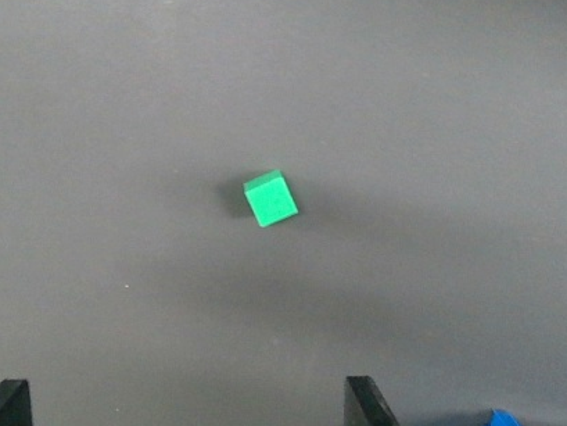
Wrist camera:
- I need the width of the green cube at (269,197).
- around 0.035 meters
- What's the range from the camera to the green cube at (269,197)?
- around 0.475 meters
